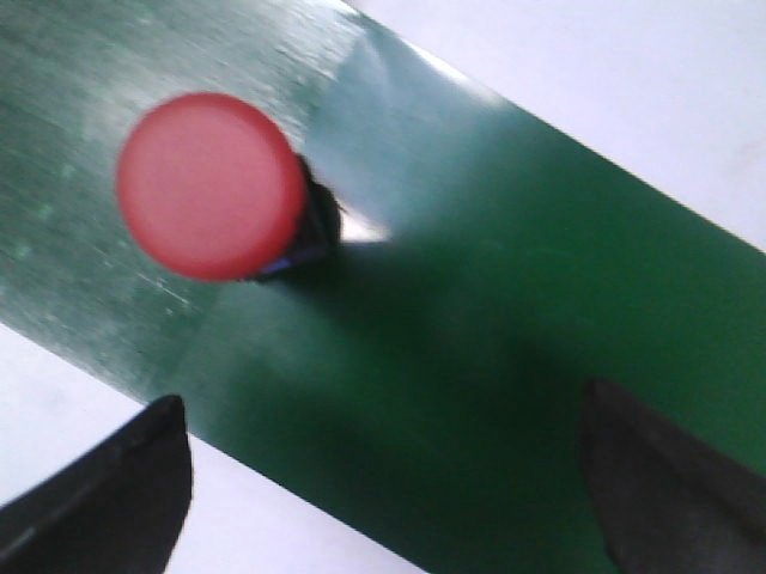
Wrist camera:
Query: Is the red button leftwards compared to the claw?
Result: Yes.
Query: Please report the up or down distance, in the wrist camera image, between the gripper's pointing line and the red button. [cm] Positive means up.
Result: 5.1
